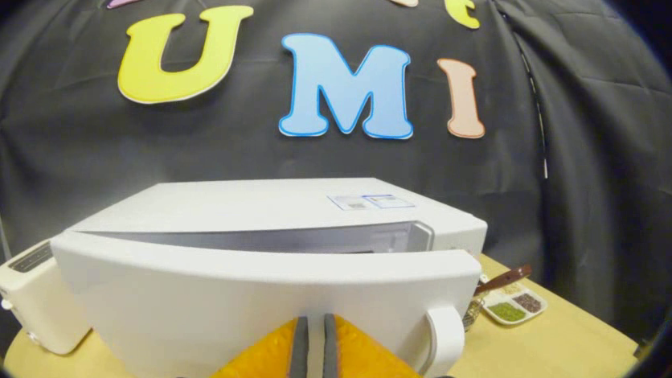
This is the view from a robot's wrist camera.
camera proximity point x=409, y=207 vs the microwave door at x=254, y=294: the microwave door at x=254, y=294
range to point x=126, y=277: 4 inches
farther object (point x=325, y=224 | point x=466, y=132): point x=466, y=132
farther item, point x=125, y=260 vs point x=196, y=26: point x=196, y=26
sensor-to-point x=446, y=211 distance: 11 inches
